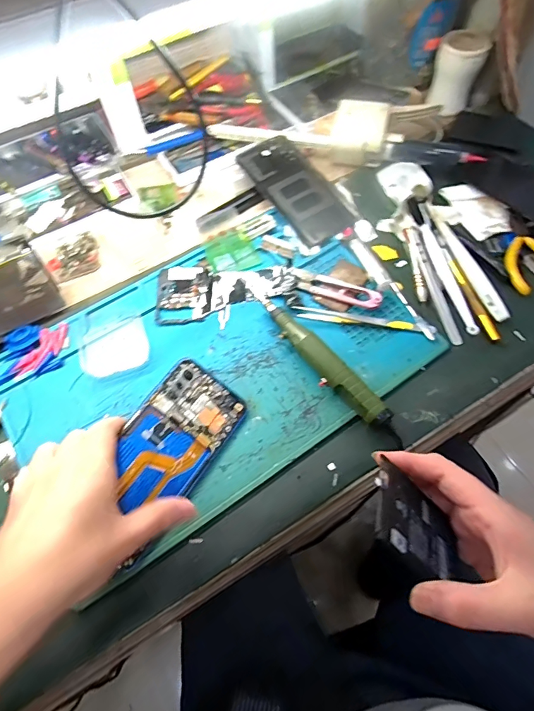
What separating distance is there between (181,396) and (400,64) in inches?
20.05

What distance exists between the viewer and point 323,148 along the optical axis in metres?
0.519

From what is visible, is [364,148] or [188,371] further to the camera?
[364,148]

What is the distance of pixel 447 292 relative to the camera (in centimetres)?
42.5

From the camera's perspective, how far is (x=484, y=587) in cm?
26.2

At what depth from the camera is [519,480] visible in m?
1.053

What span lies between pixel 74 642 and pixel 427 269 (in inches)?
17.05

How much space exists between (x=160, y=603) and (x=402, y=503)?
7.68 inches

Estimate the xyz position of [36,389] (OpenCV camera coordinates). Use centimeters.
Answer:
(-21.6, 3.1, 40.3)

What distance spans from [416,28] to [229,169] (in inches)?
10.95

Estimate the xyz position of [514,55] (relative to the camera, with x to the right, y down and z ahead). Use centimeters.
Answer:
(28.0, -33.9, 48.7)

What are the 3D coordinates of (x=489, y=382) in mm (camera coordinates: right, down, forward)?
(196, 23, 392)

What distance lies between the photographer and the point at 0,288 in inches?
16.23

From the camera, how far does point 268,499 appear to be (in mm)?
357

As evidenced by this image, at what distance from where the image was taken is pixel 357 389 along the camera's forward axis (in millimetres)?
368

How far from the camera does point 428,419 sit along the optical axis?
14.86 inches

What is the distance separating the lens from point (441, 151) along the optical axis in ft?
1.630

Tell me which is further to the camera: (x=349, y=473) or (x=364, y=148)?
(x=364, y=148)

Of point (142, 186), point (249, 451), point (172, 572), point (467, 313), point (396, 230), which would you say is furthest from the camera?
point (142, 186)

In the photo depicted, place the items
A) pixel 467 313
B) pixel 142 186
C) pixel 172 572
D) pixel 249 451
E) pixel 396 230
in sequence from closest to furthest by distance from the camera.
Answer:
pixel 172 572 < pixel 249 451 < pixel 467 313 < pixel 396 230 < pixel 142 186

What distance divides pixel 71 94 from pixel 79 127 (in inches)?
4.17

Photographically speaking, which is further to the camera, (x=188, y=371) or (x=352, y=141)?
(x=352, y=141)

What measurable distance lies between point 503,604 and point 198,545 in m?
0.204
